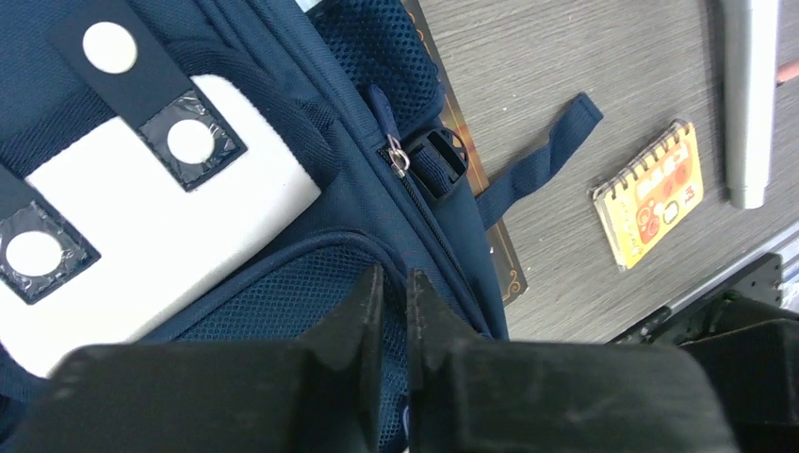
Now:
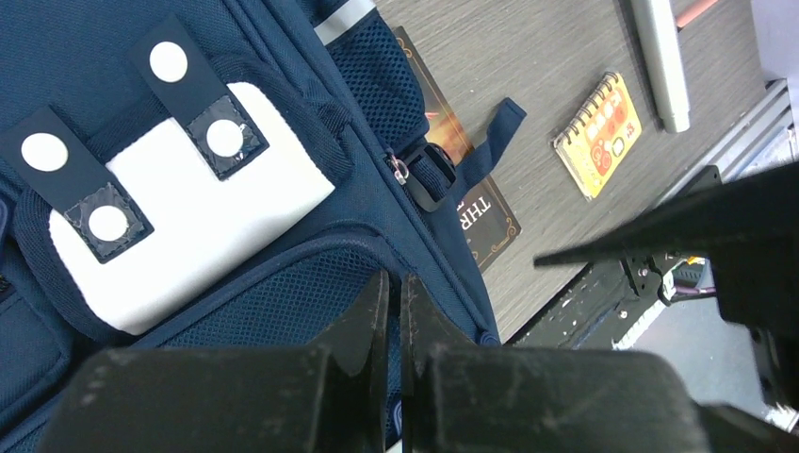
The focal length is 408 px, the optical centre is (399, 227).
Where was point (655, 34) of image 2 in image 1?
[747, 84]
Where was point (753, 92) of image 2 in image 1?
out of view
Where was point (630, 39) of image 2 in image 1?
[713, 84]
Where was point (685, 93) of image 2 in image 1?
[767, 164]
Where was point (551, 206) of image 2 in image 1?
[575, 269]
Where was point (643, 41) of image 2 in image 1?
[728, 89]
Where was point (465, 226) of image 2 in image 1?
hidden
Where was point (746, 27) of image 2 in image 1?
out of view
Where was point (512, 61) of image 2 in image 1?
[563, 82]
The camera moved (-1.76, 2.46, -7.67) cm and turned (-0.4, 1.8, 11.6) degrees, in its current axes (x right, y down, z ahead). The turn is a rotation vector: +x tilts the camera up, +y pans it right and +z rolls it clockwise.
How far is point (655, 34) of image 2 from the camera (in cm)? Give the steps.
Same point in image 1: (747, 84)
Lens distortion: small
Corrected for the turn = (747, 84) rotated by (0.4, -1.8, -11.6) degrees = (692, 20)
Shift in x = 692 - 655 = 37 px
Pixels from centre = 692 - 399 = 293 px
Depth = (focal length * move right - pixels from centre * move ahead) / shift = (408 * (-1.76) - 293 * (-7.67)) / 37 = (-718.08 - (-2247.31)) / 37 = 1529.23 / 37 = 41.3 cm
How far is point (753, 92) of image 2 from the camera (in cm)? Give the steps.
Same point in image 1: out of view, so can't triangulate
Depth by eye ≈ 55.4 cm
